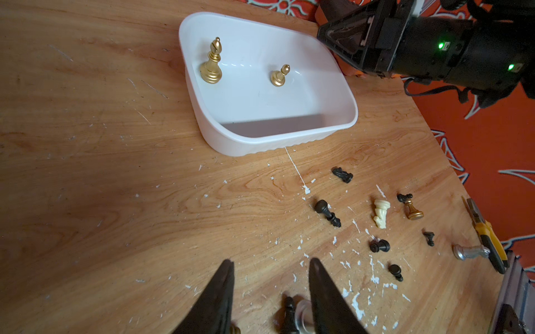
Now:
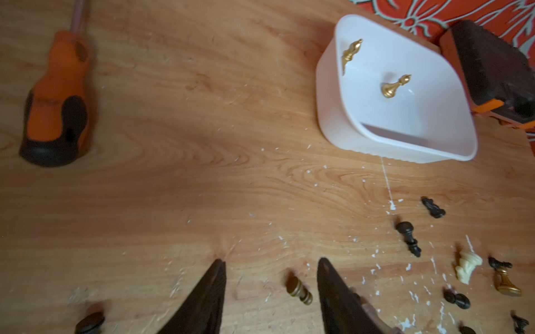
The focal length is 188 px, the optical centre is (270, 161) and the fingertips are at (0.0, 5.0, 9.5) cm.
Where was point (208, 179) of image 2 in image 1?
[59, 267]
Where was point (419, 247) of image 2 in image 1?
[338, 217]
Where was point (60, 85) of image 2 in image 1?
out of view
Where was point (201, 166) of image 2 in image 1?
[41, 257]
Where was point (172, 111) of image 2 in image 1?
out of view
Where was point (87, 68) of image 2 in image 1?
out of view
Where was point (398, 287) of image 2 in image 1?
[329, 264]
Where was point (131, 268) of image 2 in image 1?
out of view
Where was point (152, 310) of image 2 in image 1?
out of view
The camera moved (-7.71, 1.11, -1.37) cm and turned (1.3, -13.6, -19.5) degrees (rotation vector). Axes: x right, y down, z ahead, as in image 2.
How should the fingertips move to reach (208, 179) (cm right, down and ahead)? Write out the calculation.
Same point in image 1: (59, 267)
Lens distortion: small
Without the rotation = (59, 267) rotated by (-1.3, 13.6, 19.5) degrees = (121, 195)
Disparity in x = 121 − 208 = -87 px
Pixels from centre = 121 − 270 = -149 px
Depth = (focal length × move right − pixels from centre × move ahead) ÷ disparity = (188 × (-7.71) − (-149) × (-1.37)) ÷ (-87) = (-1449.48 − 204.13) ÷ (-87) = -1653.61 ÷ (-87) = 19.0 cm
Right of the camera = (x − centre x) × depth ÷ focal length = (208 − 270) × 19.0 ÷ 188 = -6.3 cm
Down from the camera = (y − centre y) × depth ÷ focal length = (179 − 161) × 19.0 ÷ 188 = 1.8 cm
Offset = (right, down, depth) − fingertips = (-6.3, 1.8, 19.0) − (0.0, 5.0, 9.5) = (-6.3, -3.2, 9.5) cm
Would closing now pinch that exact spot? no
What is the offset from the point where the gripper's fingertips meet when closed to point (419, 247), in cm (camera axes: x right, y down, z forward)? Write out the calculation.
Same point in image 1: (338, 217)
Lens distortion: small
Without the rotation = (338, 217) rotated by (-1.3, 13.6, 19.5) degrees = (367, 258)
Disparity in x = 367 − 419 = -52 px
Pixels from centre = 367 − 270 = 97 px
Depth = (focal length × move right − pixels from centre × move ahead) ÷ disparity = (188 × (-7.71) − 97 × (-1.37)) ÷ (-52) = (-1449.48 − (-132.89)) ÷ (-52) = -1316.59 ÷ (-52) = 25.3 cm
Right of the camera ≈ 20.1 cm
Down from the camera ≈ 10.9 cm
Offset = (right, down, depth) − fingertips = (20.1, 10.9, 25.3) − (0.0, 5.0, 9.5) = (20.1, 5.9, 15.8) cm
Would closing now pinch that exact spot? no
